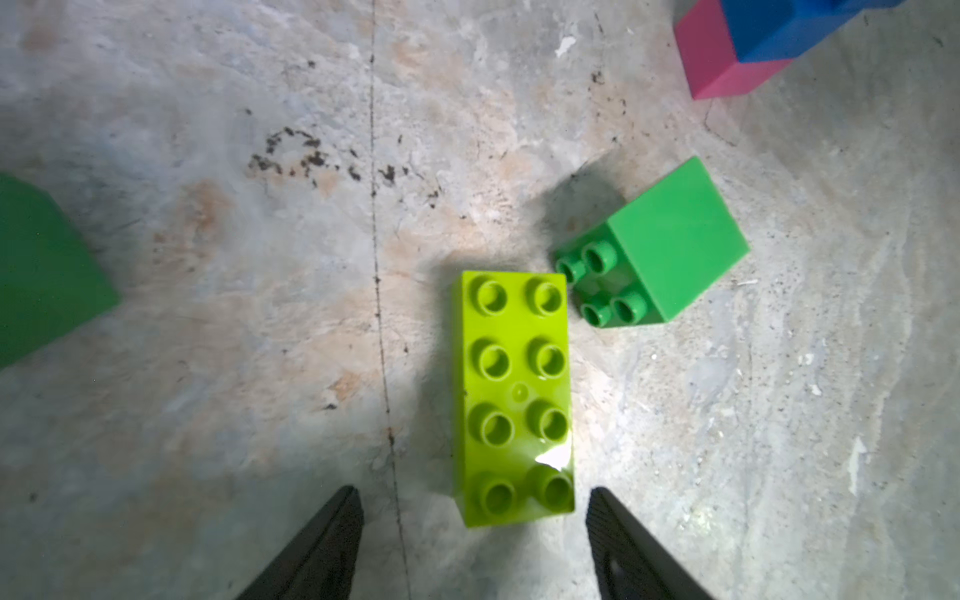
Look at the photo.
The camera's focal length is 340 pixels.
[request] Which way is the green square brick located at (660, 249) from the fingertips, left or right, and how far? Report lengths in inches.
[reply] About 2.1 in to the right.
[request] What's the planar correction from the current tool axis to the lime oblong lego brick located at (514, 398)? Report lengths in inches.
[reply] It's 0.4 in to the right and 1.0 in up.
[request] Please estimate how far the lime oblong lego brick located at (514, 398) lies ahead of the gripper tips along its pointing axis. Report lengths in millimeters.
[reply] Approx. 10 mm.
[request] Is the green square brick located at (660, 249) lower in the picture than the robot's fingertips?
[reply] No.
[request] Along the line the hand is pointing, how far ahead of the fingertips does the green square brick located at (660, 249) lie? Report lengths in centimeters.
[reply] Estimated 3.0 cm.
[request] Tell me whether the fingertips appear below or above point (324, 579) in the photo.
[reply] In the photo, the fingertips are above point (324, 579).
